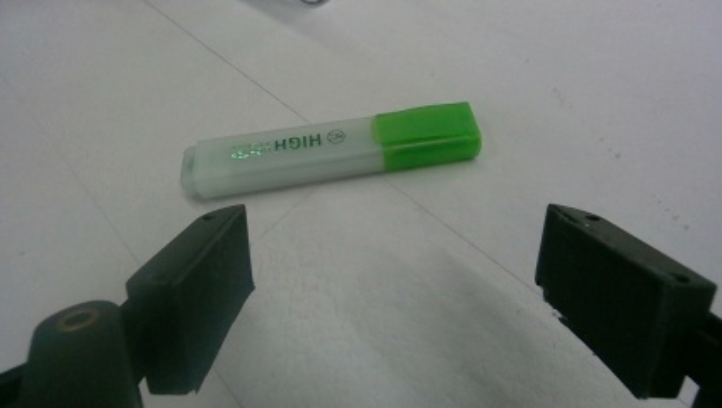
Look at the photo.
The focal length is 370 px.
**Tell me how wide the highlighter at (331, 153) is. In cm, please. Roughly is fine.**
I'd estimate 2 cm.

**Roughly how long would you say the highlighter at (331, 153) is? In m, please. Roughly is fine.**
It measures roughly 0.12 m.

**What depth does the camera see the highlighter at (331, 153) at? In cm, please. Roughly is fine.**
Maybe 15 cm.

